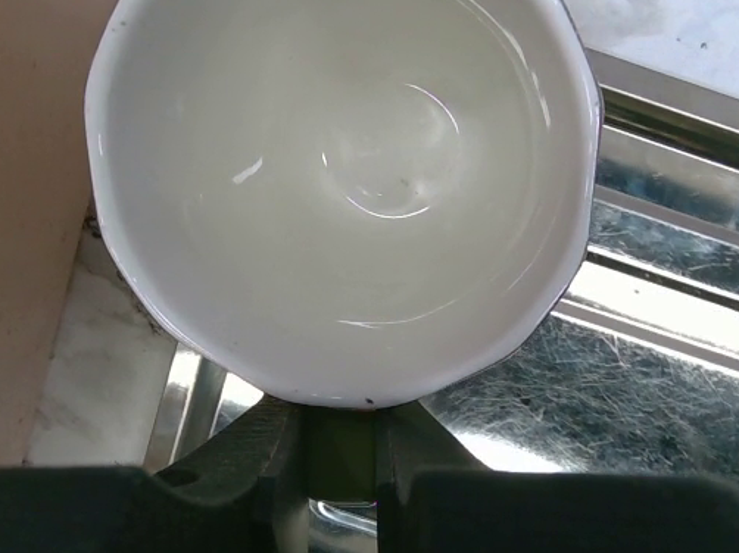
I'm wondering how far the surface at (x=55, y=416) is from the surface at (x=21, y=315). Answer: 74 millimetres
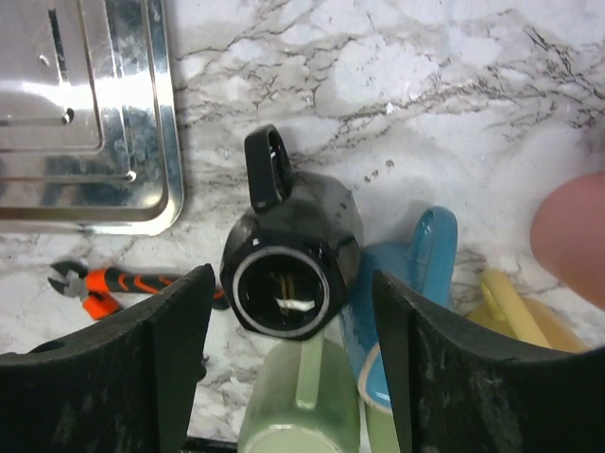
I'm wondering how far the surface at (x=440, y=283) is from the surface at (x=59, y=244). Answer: 306 millimetres
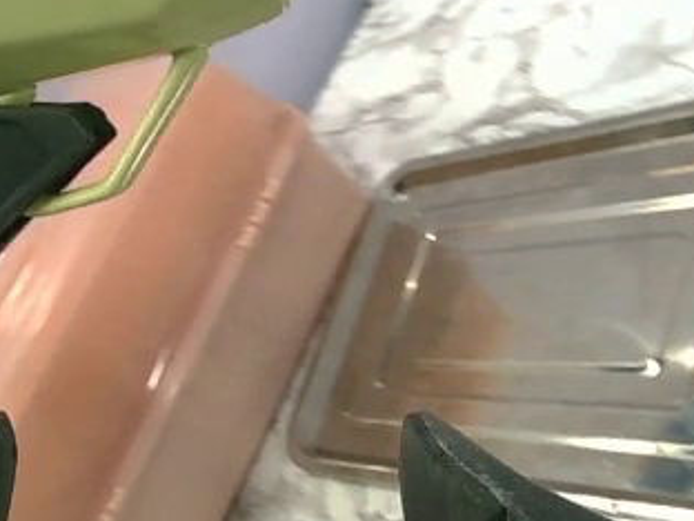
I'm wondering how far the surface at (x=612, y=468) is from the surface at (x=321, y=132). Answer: 477 millimetres
